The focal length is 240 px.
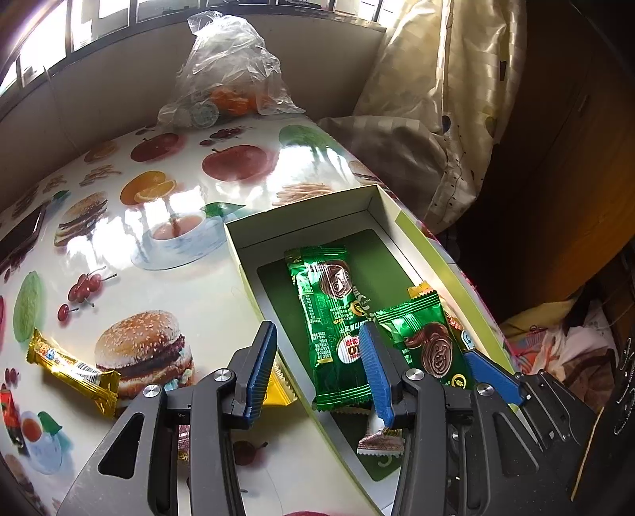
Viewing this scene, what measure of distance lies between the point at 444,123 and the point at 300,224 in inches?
16.78

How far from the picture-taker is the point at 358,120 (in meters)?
0.496

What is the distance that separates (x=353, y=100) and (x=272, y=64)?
36.1cm

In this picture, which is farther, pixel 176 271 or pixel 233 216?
pixel 233 216

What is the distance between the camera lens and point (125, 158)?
259 mm

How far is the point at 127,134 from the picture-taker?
300 mm

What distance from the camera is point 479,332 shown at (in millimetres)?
164

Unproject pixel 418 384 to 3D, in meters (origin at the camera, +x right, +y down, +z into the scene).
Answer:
(0.035, 0.040, 0.070)

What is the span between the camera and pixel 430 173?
49.0 cm

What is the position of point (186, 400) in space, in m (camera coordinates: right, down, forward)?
(-0.044, 0.045, 0.065)

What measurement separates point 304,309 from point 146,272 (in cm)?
14.3

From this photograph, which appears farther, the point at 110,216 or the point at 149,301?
the point at 110,216

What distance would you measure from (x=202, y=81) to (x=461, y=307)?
1.408 ft

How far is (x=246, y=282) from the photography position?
0.493ft

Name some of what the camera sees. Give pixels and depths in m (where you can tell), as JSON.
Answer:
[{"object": "green wafer pack", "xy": [331, 318], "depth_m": 0.155}, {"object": "gold bar", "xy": [74, 367]}, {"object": "bench", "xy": [191, 302], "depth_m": 0.170}, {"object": "box", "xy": [302, 218], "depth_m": 0.207}]

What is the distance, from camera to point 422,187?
49.7 centimetres

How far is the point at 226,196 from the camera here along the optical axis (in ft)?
0.774
